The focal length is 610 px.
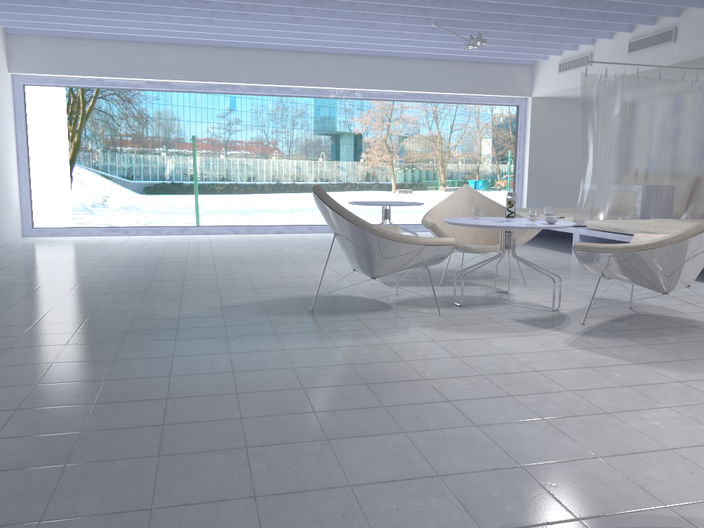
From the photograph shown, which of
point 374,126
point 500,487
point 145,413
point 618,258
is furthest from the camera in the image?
point 374,126

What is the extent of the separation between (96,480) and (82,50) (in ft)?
23.6

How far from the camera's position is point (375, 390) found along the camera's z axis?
233 cm

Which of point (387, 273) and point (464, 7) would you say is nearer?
point (387, 273)

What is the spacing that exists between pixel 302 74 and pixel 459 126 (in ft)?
11.7

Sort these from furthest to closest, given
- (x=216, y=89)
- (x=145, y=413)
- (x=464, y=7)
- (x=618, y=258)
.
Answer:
(x=216, y=89) → (x=464, y=7) → (x=618, y=258) → (x=145, y=413)

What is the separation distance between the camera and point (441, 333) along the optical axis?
3203mm

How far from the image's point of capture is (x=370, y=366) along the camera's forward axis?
2.62 meters

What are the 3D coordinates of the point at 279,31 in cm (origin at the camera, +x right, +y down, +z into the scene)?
(-87, -279, 732)

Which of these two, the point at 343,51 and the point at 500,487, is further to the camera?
the point at 343,51

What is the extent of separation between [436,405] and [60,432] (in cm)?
125

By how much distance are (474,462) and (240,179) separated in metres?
8.66

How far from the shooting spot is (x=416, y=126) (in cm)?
1049

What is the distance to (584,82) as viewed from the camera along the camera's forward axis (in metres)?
6.13

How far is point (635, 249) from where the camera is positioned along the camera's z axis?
3.07 meters

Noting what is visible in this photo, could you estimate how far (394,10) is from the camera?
622cm

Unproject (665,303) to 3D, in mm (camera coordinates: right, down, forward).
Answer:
(2069, 261, 4027)

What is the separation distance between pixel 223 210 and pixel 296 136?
5.59 ft

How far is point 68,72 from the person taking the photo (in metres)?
7.49

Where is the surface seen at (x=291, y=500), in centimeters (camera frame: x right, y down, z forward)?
(-15, 60, 154)

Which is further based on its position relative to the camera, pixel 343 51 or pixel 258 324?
pixel 343 51

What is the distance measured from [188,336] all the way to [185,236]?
203 inches

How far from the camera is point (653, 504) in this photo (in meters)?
1.54
